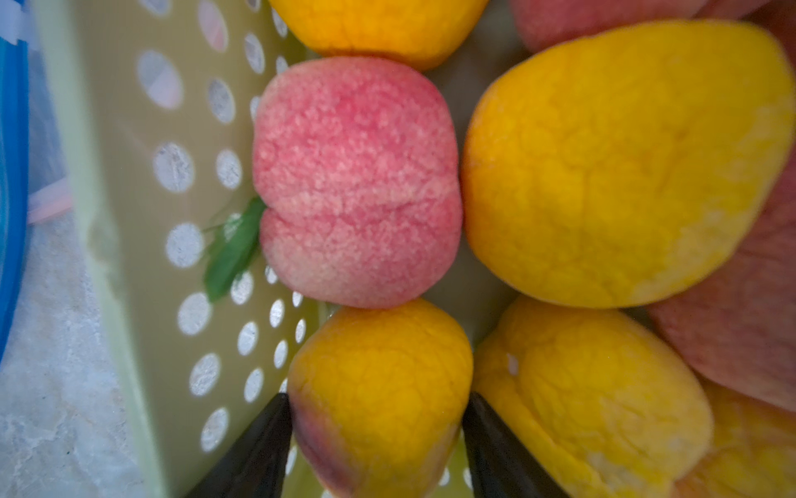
[request] What two moves in the plane normal to the approach direction would put the TCP in line with the pale green basket @ x=161, y=71?
[reply] Left 44 millimetres, up 93 millimetres
[request] Straight-line distance, gripper fingertips to the peach @ x=357, y=154?
[reply] ~78 millimetres
